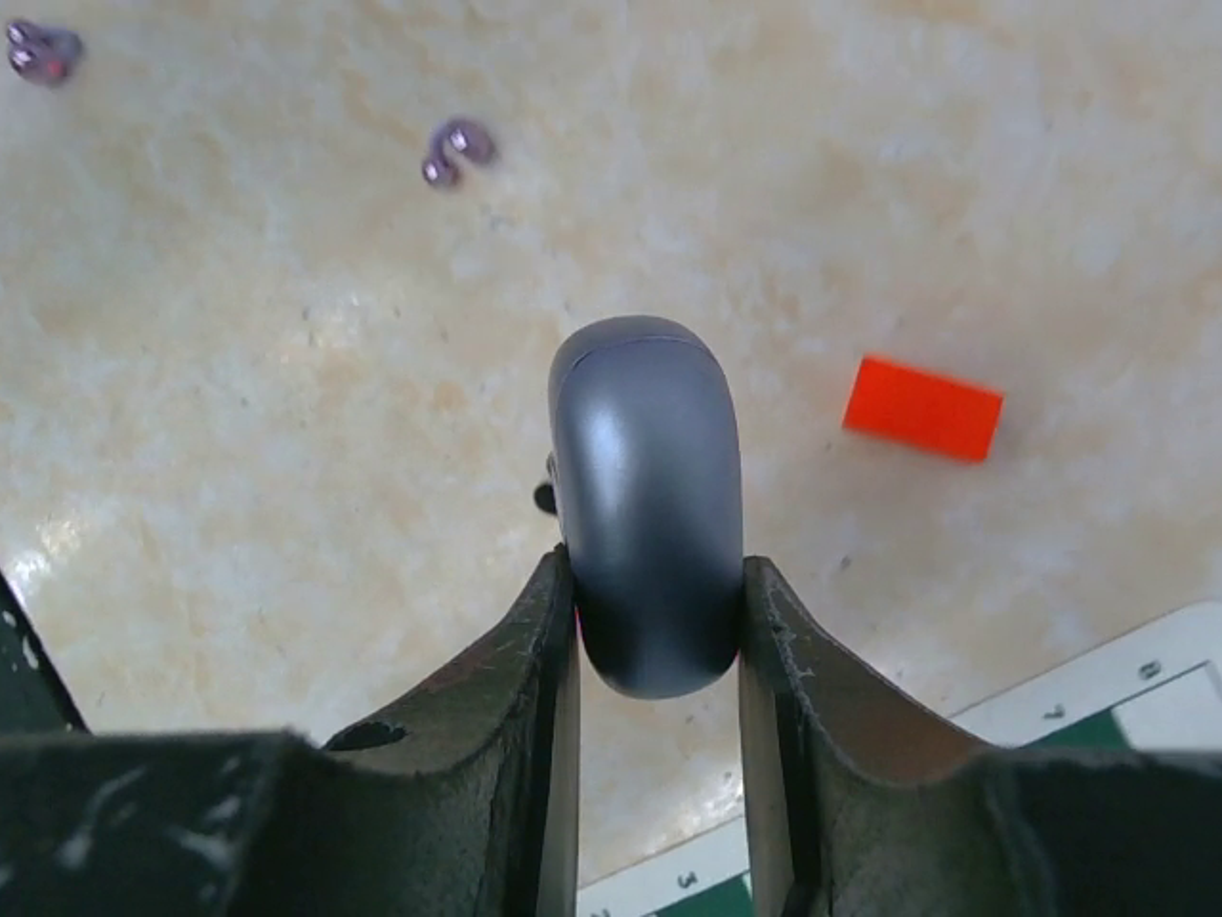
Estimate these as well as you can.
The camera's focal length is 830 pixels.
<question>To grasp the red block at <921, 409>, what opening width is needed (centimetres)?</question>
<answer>2.6 centimetres</answer>
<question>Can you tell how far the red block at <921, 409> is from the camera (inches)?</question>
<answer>11.2 inches</answer>
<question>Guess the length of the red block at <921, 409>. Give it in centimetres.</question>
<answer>4.9 centimetres</answer>
